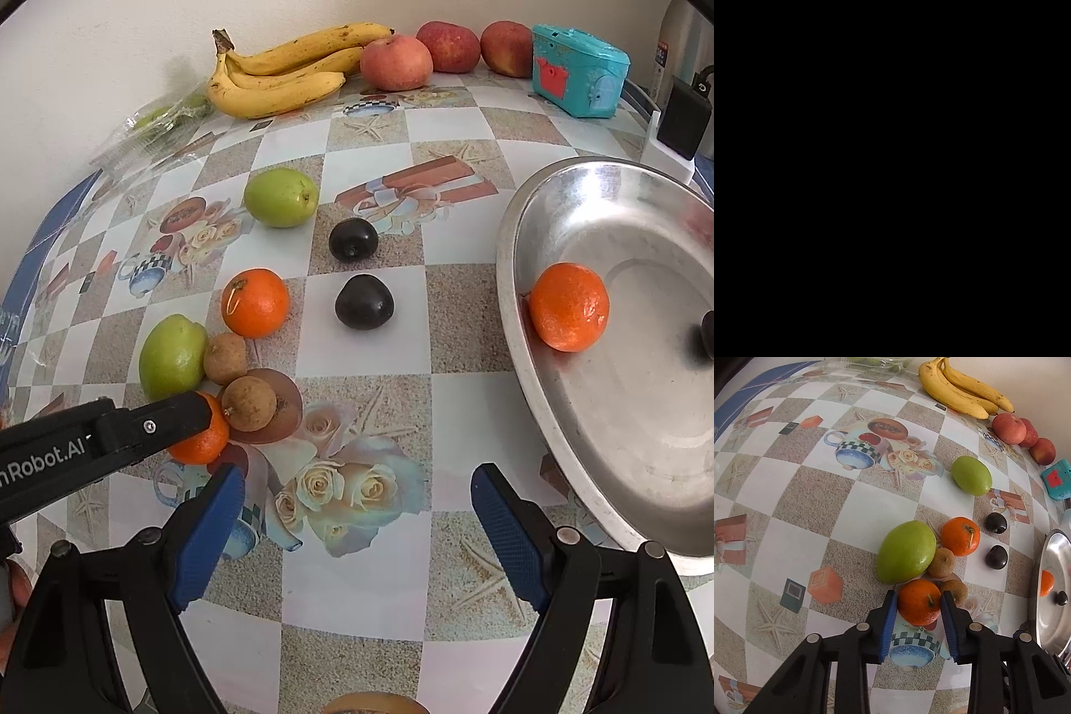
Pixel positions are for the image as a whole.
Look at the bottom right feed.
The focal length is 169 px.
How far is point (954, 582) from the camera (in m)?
0.140
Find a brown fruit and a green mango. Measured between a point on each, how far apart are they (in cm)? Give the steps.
Brown fruit: pixel (941, 563), depth ≈ 13.6 cm
Green mango: pixel (906, 552), depth ≈ 11.5 cm
Offset across the image ≈ 2.9 cm
Depth offset = 13.6 − 11.5 = 2.1 cm
Distance = √(offset across the image² + depth offset²) = √(2.9² + 2.1²) = 3.6 cm
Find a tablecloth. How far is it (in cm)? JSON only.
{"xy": [777, 511], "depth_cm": 11.2}
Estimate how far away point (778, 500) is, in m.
0.114
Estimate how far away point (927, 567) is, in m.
0.128
